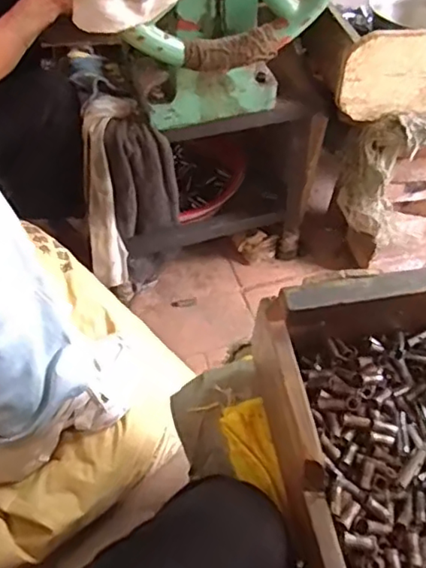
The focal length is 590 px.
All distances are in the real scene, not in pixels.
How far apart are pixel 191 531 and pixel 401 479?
180mm

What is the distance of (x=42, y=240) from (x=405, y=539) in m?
0.63

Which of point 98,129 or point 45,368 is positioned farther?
point 98,129

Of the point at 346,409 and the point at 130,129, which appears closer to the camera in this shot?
the point at 346,409

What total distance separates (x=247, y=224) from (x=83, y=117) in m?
0.40

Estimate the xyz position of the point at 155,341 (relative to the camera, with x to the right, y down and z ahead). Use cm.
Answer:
(-9.1, 8.6, 93.6)

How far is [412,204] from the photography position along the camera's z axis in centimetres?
108.2

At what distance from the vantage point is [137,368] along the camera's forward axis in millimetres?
834

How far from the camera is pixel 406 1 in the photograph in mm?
989

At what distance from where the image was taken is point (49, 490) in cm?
73.6

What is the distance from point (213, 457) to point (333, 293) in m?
0.22

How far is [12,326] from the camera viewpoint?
608 millimetres

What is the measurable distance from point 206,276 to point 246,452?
66.7 centimetres

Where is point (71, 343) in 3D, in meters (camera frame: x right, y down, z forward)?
(-0.171, 0.069, 0.721)

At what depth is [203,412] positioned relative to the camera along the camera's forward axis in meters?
0.62

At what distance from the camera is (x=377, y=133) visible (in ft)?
3.09

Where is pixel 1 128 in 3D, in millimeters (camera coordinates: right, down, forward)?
(-324, -238, 870)

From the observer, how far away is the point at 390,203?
3.410ft

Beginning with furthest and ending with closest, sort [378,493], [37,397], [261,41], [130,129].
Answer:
1. [130,129]
2. [261,41]
3. [37,397]
4. [378,493]

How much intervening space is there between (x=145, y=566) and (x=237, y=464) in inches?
5.53

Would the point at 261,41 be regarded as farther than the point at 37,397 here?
Yes

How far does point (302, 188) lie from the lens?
3.769 feet

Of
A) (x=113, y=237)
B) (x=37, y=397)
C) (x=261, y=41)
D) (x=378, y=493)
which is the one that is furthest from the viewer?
(x=113, y=237)
